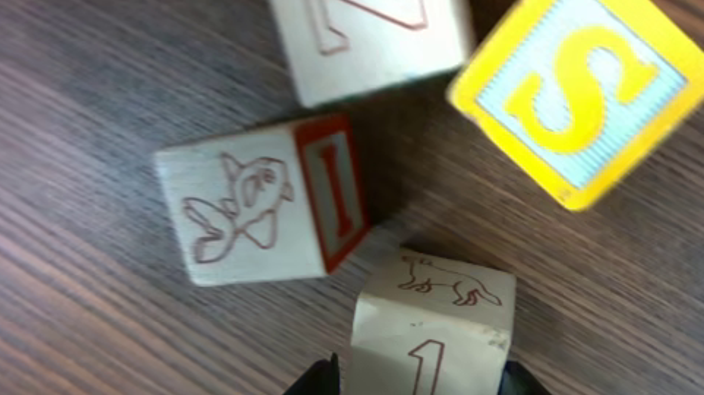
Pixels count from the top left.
how about the numeral cube @ column 433, row 313, up or down from the gripper's centerline in the gripper cam?

up

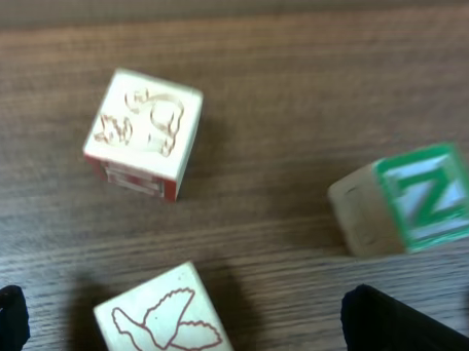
how about the numeral cube @ column 408, row 205, up or down from the gripper's centerline in the gripper cam?

up

